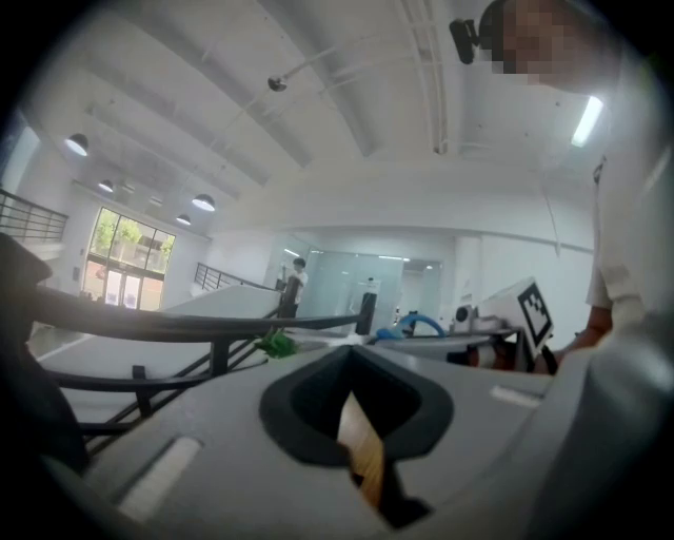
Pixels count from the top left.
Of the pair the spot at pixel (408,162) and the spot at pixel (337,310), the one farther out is the spot at pixel (337,310).
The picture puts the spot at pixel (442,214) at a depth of 1.72 m.
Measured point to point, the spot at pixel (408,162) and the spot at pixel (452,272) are 2.49 m apart.
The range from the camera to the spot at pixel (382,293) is 3.88 m.
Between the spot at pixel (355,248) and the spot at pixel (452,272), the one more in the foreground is the spot at pixel (452,272).
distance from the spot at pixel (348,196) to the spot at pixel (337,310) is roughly 2.93 m
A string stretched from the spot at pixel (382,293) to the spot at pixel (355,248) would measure 1.43 m.
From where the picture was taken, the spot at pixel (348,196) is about 2.45 m away.
